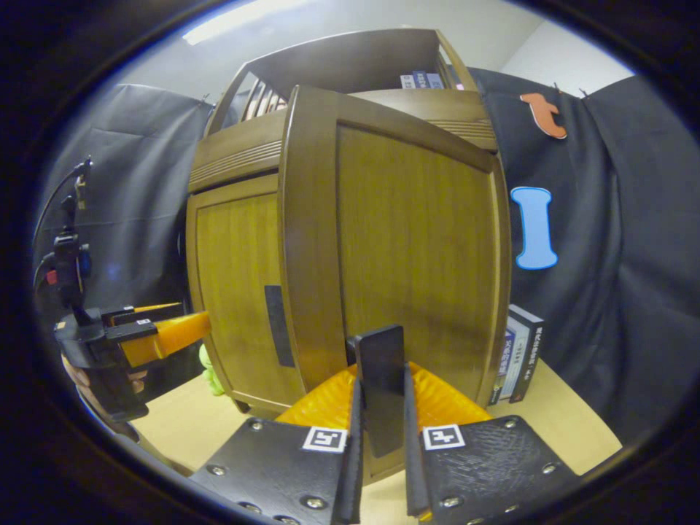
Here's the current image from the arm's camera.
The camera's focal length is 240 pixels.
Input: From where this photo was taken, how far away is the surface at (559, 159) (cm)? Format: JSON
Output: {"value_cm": 48.0}
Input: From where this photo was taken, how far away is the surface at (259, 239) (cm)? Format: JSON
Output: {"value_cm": 34.3}
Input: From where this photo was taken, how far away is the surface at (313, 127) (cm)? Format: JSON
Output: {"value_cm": 13.6}
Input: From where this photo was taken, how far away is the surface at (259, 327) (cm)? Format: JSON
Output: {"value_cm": 36.2}
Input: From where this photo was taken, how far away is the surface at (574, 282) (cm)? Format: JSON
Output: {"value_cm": 50.3}
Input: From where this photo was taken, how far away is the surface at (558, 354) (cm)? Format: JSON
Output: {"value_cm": 53.6}
